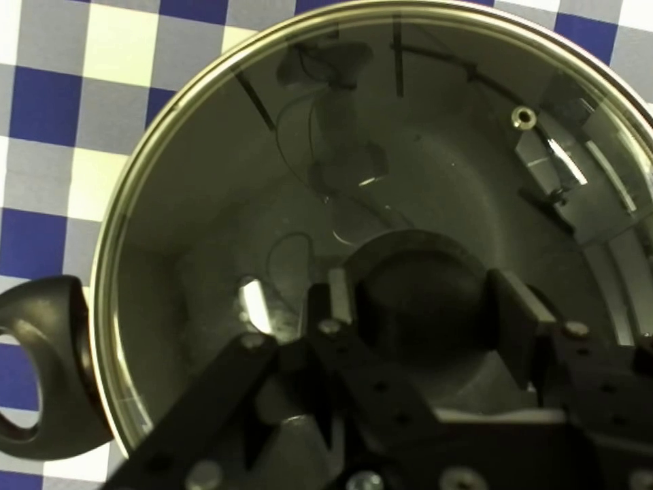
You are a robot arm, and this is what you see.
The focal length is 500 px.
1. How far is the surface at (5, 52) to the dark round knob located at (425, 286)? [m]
0.299 metres
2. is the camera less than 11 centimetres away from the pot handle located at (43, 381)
no
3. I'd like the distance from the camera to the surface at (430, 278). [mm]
155 millimetres
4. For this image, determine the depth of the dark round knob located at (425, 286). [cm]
15.3 centimetres
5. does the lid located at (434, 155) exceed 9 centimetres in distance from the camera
yes
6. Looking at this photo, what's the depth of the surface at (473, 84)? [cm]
20.7 centimetres
